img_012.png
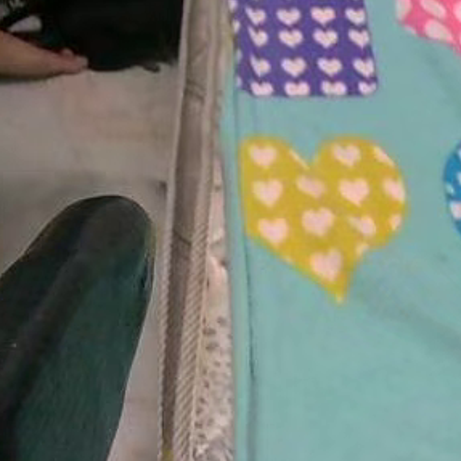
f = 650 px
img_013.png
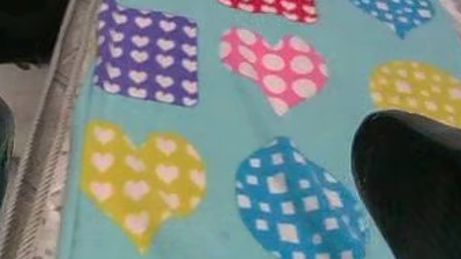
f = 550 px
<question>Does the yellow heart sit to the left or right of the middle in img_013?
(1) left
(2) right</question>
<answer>1</answer>
